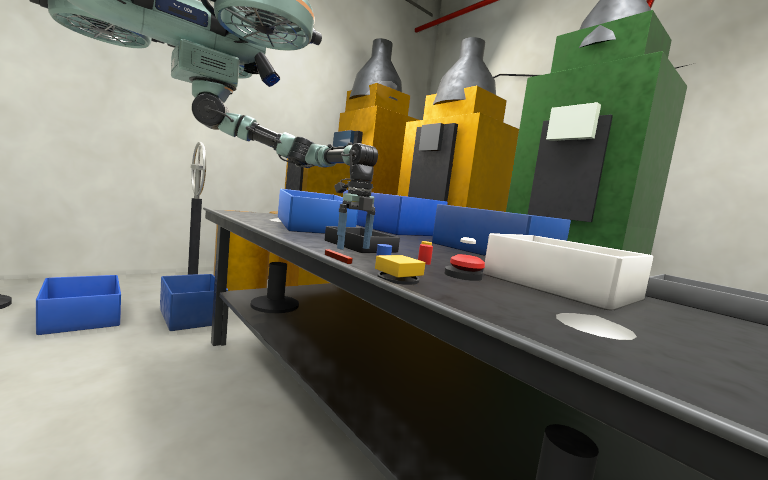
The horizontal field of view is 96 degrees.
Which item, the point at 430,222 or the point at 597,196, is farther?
the point at 597,196

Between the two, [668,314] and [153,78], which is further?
[153,78]

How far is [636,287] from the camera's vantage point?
90.8 centimetres

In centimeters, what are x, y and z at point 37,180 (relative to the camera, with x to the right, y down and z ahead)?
(-291.6, -50.1, 291.6)

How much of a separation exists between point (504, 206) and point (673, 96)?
5.001ft

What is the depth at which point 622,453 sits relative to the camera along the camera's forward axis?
1.083 metres

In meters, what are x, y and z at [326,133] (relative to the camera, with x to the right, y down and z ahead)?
(-0.749, -1.388, 4.515)

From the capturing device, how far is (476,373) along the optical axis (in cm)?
149.3

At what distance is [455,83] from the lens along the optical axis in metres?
3.324

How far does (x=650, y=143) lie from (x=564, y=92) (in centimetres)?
66.0

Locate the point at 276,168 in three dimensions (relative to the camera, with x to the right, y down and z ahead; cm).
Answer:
(-129.6, -86.2, 417.8)

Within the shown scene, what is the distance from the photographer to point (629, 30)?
226.6 centimetres

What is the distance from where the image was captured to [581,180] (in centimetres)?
236.2

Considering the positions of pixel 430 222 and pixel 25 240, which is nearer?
pixel 430 222

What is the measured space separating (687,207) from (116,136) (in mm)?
5221

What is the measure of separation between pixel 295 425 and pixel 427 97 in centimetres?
324.9

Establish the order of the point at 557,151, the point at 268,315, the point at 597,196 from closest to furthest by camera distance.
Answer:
the point at 268,315 → the point at 597,196 → the point at 557,151

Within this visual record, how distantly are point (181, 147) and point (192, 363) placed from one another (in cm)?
247.4

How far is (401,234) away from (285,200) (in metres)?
0.662

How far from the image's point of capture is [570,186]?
2.416 meters

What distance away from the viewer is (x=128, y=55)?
3.147 meters

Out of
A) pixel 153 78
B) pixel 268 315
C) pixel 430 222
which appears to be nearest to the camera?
pixel 268 315

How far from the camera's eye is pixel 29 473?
1160 mm
